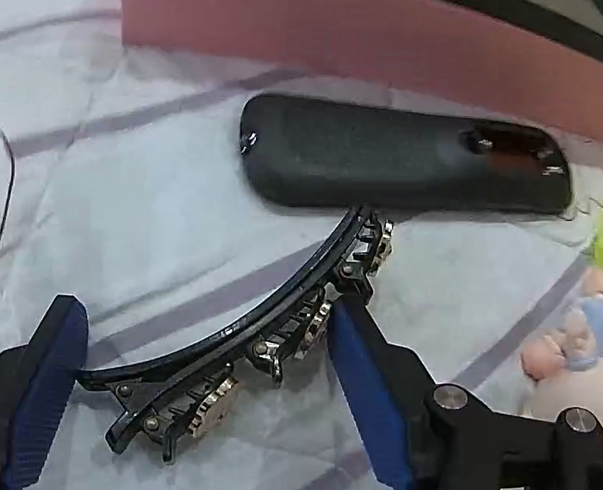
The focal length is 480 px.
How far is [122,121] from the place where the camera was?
0.474 ft

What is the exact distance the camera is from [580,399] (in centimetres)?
11.8

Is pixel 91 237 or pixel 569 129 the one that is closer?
pixel 91 237

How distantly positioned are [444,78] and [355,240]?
103 millimetres

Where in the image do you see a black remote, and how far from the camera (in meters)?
(400, 154), 0.161 meters

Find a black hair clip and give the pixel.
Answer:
(253, 336)

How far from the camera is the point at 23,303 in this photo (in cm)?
10.8

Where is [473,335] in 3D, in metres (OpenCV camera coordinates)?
(0.057, 0.031, 0.149)

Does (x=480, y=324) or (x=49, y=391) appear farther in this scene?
(x=480, y=324)

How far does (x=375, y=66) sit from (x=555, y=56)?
88 mm

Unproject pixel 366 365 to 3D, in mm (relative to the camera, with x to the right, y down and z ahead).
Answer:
(14, 25, 98)

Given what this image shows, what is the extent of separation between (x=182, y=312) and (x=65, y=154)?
62 millimetres

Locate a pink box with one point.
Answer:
(369,20)

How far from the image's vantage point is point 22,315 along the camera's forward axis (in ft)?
0.349

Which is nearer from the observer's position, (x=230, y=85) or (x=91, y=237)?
(x=91, y=237)

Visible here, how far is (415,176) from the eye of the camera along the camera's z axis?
0.522ft

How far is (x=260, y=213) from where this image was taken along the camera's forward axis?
0.474ft

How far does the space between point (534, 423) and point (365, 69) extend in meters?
0.153

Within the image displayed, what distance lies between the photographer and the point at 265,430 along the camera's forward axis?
0.376 feet

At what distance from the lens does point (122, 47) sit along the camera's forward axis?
0.525ft
